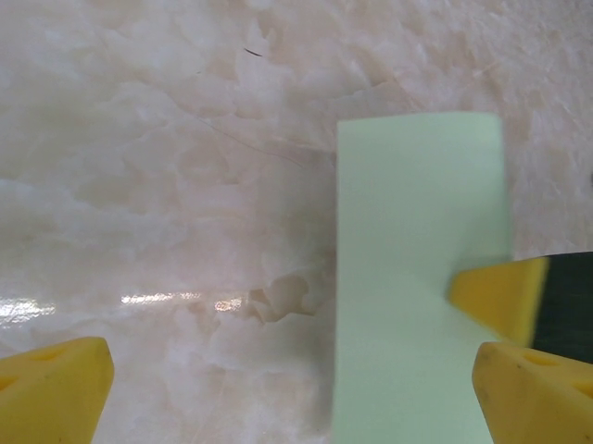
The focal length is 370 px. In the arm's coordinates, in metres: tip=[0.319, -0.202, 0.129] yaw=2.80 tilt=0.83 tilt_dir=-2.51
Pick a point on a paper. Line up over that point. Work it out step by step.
Paper: pixel (417, 278)
Where the gripper would land: (176, 327)
Error right in the image ≈ 0.080 m
Error up in the image ≈ 0.024 m
Image right, in the arm's axes = (cos(yaw), sin(yaw)) = (cos(2.80), sin(2.80)) = (-0.942, 0.335)
Image up, in the arm's axes = (-sin(yaw), cos(yaw)) = (-0.335, -0.942)
Move = error right * image right + error up * image up = 0.080 * (-0.942, 0.335) + 0.024 * (-0.335, -0.942) = (-0.083, 0.004) m
Goal = tip + move = (0.319, -0.202) + (-0.083, 0.004) = (0.236, -0.198) m
Distance to move = sqrt((-0.083)^2 + 0.004^2) = 0.083 m
Lined up before moving (within 0.02 m)? 0.083 >= 0.02, so no
